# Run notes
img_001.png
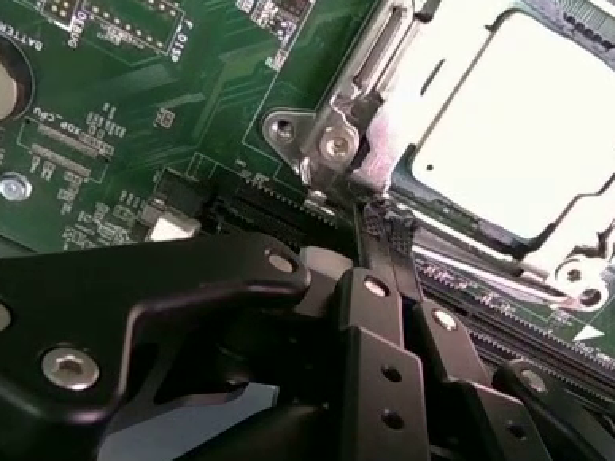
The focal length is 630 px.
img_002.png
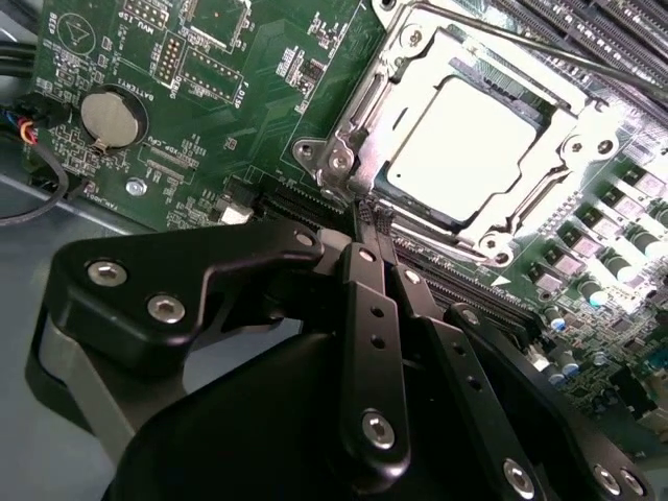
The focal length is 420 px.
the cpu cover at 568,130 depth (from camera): 0.141 m
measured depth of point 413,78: 0.134 m
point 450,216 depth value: 0.158 m
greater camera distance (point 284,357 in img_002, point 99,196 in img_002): point 99,196 in img_002
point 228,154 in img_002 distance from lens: 0.156 m
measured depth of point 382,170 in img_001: 0.147 m
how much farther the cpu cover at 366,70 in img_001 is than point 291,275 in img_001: 0.026 m
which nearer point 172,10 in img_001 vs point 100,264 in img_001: point 100,264 in img_001
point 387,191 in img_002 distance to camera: 0.157 m
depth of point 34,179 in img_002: 0.152 m
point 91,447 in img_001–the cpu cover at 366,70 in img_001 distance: 0.098 m
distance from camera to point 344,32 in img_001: 0.141 m
